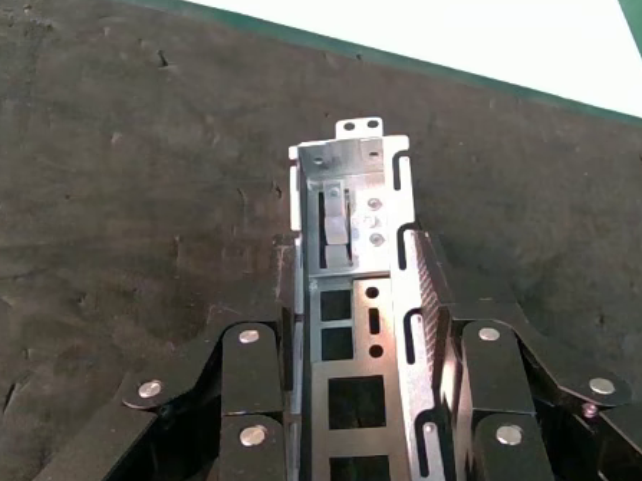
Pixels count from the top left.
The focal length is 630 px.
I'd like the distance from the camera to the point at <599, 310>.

9.2in.

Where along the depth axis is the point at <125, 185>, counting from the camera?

7.1in.

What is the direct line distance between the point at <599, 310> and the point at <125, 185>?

6.9in.

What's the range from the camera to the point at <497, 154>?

10.0in.

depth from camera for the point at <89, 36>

7.9in.

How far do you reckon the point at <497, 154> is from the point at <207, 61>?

4.7in.

